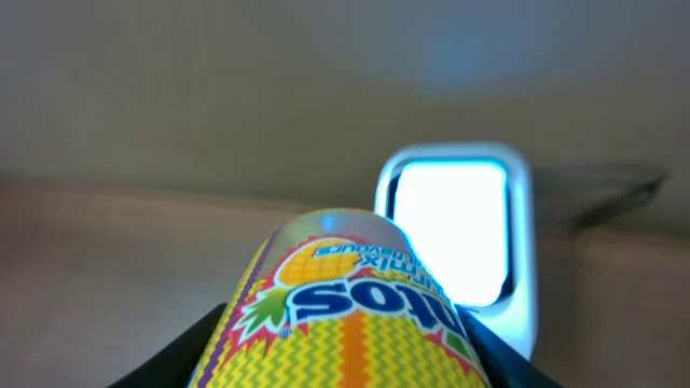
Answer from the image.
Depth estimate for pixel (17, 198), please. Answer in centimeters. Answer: Pixel (17, 198) sits about 48.7 cm away.
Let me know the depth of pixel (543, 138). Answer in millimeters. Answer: It's about 233 mm away.
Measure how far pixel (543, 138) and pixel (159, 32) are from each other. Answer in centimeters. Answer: Roughly 28.3 cm in a straight line.
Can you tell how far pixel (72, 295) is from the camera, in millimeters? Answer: About 349 mm from the camera.
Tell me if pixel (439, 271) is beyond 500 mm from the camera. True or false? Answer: False.
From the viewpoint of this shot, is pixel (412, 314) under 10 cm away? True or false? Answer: True.
